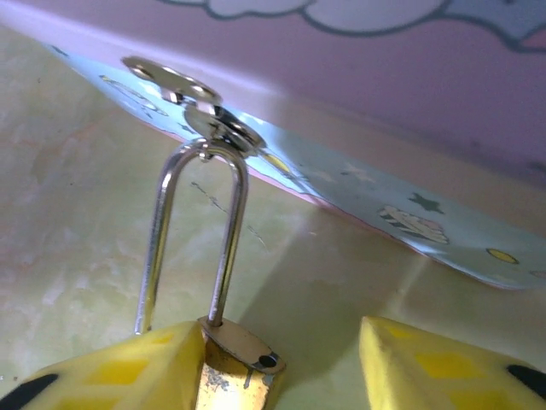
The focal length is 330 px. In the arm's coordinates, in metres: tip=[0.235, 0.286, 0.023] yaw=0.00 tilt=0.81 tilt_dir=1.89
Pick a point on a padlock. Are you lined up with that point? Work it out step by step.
Padlock: pixel (235, 372)
Going straight down, the gripper lands at: (295, 333)
Gap right in the image ≈ -0.013 m
Gap up in the image ≈ -0.009 m
Image right, in the arm's axes = (cos(yaw), sin(yaw)) = (cos(0.00), sin(0.00)) = (1.000, 0.000)
Image up, in the arm's axes = (-sin(yaw), cos(yaw)) = (0.000, 1.000)
Move = gap right × image right + gap up × image up = -0.013 × (1.000, 0.000) + (-0.009) × (0.000, 1.000) = (-0.013, -0.009) m
Target = tip + move = (0.235, 0.286) + (-0.013, -0.009) = (0.222, 0.277) m
Length of the move = √((-0.013)² + (-0.009)²) = 0.016 m
Lined up (within 0.02 m)? 0.016 < 0.02, so yes
